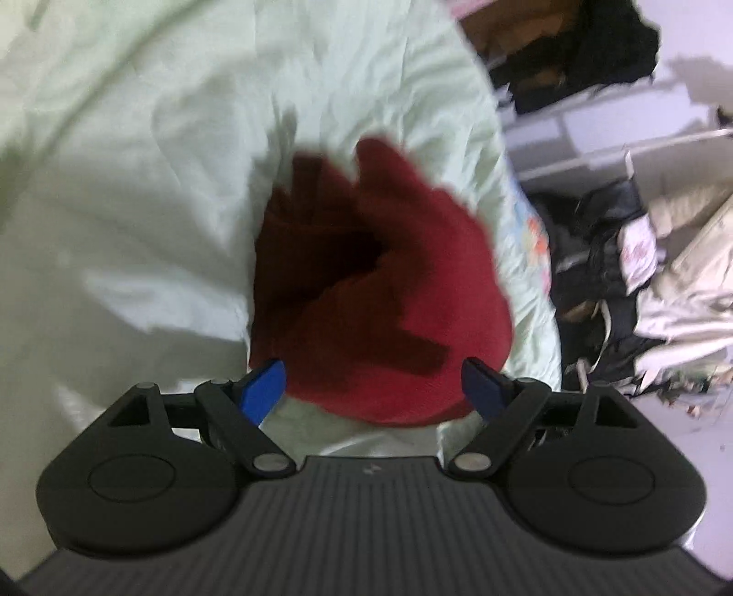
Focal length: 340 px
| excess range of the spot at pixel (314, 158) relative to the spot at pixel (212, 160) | 2.6 inches |
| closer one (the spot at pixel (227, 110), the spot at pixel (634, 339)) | the spot at pixel (227, 110) |
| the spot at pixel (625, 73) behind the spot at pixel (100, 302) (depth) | 19.3 inches |
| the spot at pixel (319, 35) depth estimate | 8.2 inches |
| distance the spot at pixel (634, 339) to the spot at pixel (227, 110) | 62.3 inches |
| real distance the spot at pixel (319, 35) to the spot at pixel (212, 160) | 5.6 inches |
